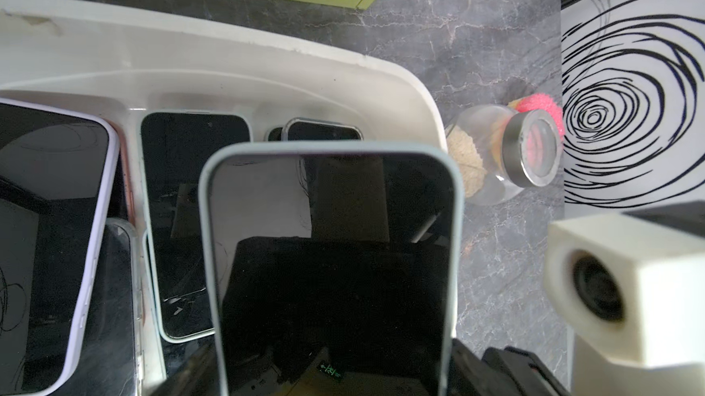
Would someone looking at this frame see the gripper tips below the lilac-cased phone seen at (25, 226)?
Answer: yes
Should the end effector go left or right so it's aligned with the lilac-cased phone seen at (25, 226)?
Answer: left
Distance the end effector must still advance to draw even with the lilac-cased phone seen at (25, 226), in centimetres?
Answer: 6.6
